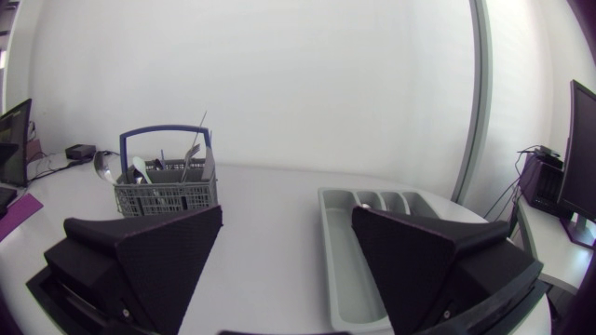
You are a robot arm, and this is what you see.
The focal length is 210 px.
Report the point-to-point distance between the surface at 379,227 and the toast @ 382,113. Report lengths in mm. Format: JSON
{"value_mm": null}

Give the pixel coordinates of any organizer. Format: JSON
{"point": [346, 251]}

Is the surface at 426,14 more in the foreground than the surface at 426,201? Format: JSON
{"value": false}

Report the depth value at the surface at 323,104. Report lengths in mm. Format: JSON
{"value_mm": 726}

